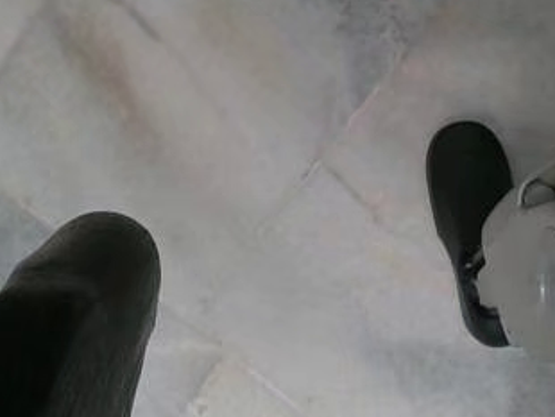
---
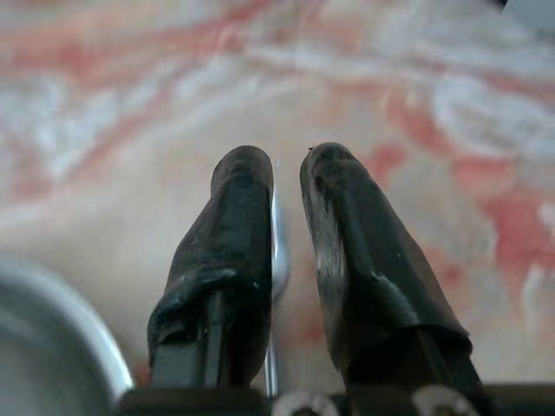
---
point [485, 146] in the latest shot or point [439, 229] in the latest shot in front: point [439, 229] in the latest shot
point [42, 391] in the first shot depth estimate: 7 cm
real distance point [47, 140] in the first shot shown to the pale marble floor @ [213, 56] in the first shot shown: 16 cm
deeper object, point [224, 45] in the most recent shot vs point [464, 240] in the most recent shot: point [224, 45] in the most recent shot
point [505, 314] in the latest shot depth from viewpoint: 14 cm
